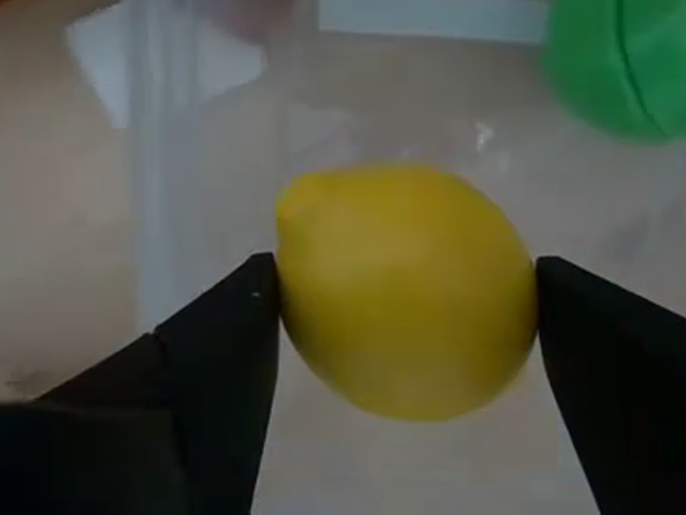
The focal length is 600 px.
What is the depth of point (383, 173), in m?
0.105
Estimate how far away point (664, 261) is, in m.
0.208
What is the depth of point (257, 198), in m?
0.200
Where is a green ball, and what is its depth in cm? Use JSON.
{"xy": [655, 38], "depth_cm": 13.3}
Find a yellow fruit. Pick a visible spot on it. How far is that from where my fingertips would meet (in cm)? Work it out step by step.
Where the fingertips would meet: at (409, 291), depth ≈ 11.0 cm
Yellow fruit: at (404, 289), depth ≈ 9.6 cm
Ahead = object depth − fingertip depth = 9.6 − 11.0 = -1.4 cm
Right of the fingertips ≈ -0.2 cm
Down from the fingertips ≈ -0.3 cm
Total distance = √(ahead² + right² + down²) = √((-1.4)² + (-0.2)² + (-0.3)²) = 1.4 cm
